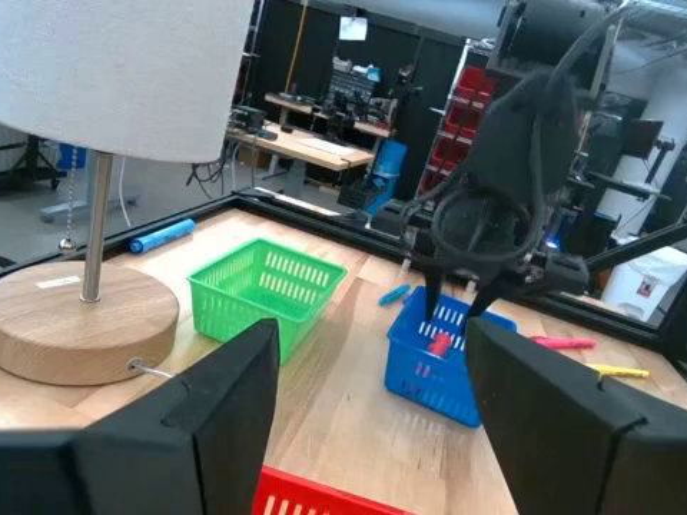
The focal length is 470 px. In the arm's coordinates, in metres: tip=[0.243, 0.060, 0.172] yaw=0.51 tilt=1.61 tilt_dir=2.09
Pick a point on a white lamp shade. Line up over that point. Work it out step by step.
White lamp shade: at (103, 73)
Where the gripper would land: below the image
Gap right in the image ≈ -0.157 m
Gap up in the image ≈ 0.183 m
Image right, in the arm's axes = (cos(yaw), sin(yaw)) = (cos(0.51), sin(0.51)) = (0.873, 0.488)
Image up, in the arm's axes = (-sin(yaw), cos(yaw)) = (-0.488, 0.873)
Move = gap right · image right + gap up · image up = -0.157 · (0.873, 0.488) + 0.183 · (-0.488, 0.873) = (-0.226, 0.083) m
Target = tip + move = (0.243, 0.060) + (-0.226, 0.083) = (0.017, 0.143) m
Length of the move = √((-0.226)² + 0.083²) = 0.241 m
Lined up already (within 0.02 m)? 0.241 ≥ 0.02, so no
